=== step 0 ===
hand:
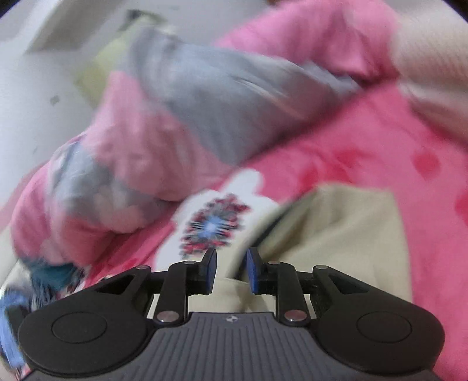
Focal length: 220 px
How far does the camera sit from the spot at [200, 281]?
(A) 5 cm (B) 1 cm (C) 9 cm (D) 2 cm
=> C
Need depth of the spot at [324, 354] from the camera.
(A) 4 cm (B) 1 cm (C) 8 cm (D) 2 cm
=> A
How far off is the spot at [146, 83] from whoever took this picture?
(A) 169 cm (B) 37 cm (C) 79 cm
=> B
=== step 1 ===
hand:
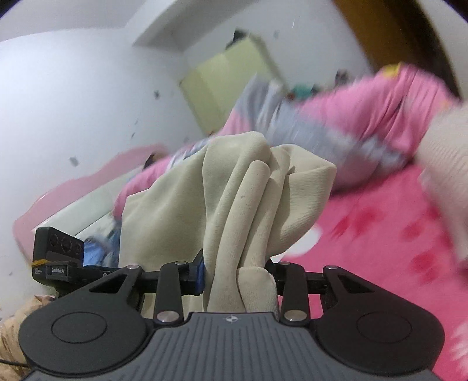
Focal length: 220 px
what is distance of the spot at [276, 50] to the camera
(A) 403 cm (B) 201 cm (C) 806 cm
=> B
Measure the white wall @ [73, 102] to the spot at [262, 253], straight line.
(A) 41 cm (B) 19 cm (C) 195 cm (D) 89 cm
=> C
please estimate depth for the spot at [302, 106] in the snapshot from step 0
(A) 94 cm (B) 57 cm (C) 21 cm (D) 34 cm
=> D
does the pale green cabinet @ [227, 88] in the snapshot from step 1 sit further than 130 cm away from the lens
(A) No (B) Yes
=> B
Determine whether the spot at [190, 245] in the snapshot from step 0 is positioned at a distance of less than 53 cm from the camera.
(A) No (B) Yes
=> B
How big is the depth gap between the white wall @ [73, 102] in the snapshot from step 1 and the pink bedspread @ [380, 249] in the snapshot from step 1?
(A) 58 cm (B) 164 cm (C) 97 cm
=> C
